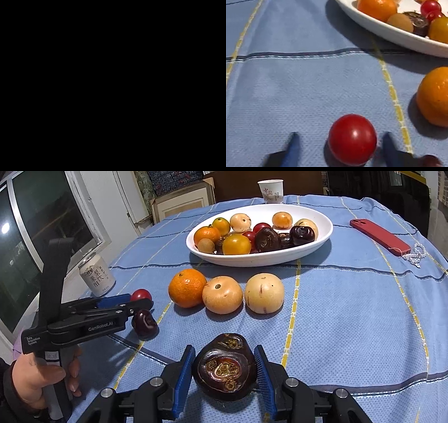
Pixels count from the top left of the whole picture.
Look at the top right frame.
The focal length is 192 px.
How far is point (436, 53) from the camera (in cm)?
16.9
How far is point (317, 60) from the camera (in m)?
0.19
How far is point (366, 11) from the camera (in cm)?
18.8
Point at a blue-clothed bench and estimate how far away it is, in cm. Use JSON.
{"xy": [281, 77], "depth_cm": 17.0}
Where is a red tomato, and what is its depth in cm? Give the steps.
Location: (352, 140)
Edge pixels: (341, 163), (364, 116)
Apparent span = √((364 - 341)² + (163 - 116)²) = 52 px
Actual span ≈ 3.1 cm
Distance = focal length · actual span / apparent span = 192 · 3.1 / 52 = 11.4 cm
